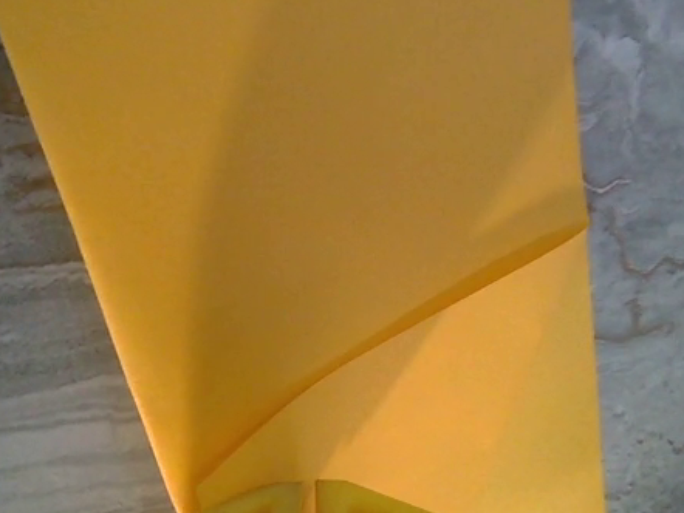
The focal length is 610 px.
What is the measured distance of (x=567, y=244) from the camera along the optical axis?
129mm

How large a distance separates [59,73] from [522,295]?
0.092 metres

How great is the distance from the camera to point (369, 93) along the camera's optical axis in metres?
0.093

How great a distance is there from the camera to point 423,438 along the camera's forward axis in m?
0.112

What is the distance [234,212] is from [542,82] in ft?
0.212

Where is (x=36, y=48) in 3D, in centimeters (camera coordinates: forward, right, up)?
(6.7, -3.5, 2.4)

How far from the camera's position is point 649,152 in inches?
5.48

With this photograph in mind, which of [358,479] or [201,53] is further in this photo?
[358,479]

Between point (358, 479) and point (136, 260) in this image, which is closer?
point (136, 260)

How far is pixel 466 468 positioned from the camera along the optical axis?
12.2 centimetres

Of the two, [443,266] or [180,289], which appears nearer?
[180,289]

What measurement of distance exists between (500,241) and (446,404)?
3.2 centimetres

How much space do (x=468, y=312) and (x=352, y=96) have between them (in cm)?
4.6

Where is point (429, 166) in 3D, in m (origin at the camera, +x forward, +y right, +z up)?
(0.103, 0.014, 0.015)

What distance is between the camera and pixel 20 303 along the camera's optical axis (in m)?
0.072

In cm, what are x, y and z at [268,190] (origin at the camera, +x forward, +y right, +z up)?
(8.7, -1.1, 0.9)

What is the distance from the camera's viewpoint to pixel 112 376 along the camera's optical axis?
8.0 cm

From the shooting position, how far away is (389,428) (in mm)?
107

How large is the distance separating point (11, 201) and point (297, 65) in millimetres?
42

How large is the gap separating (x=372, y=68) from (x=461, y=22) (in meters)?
0.019

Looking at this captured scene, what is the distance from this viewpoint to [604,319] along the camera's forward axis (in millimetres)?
141
